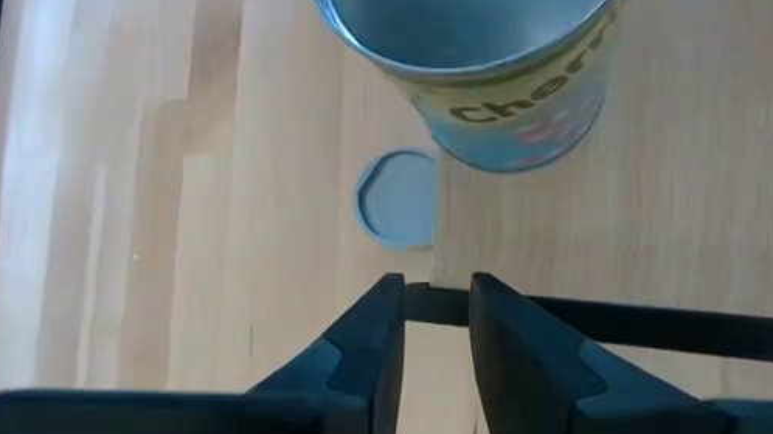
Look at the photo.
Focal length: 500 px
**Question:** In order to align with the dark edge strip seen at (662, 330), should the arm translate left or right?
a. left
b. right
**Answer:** b

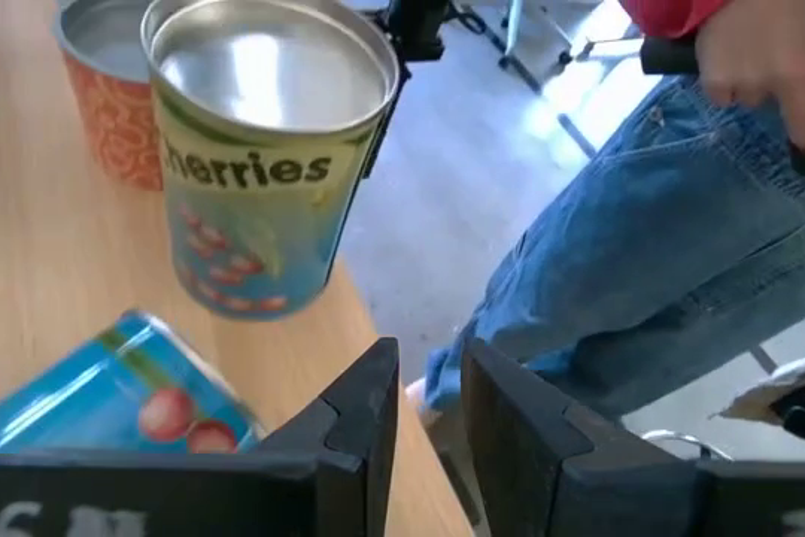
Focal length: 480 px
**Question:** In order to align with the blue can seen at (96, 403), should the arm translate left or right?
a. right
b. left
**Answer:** b

